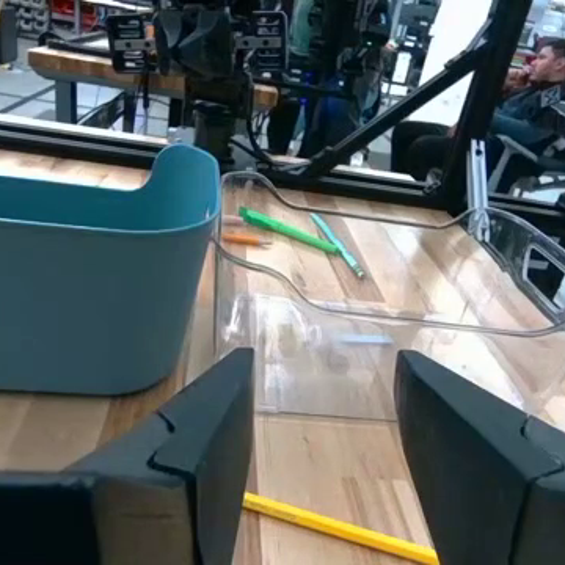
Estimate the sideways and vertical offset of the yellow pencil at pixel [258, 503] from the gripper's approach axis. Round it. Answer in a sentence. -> Aligning the claw with the yellow pencil at pixel [258, 503] in the gripper's frame takes 3 cm to the left and 14 cm down.
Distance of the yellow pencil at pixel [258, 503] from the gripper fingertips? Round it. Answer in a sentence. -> Right now, the yellow pencil at pixel [258, 503] is 18 cm from the gripper tips.
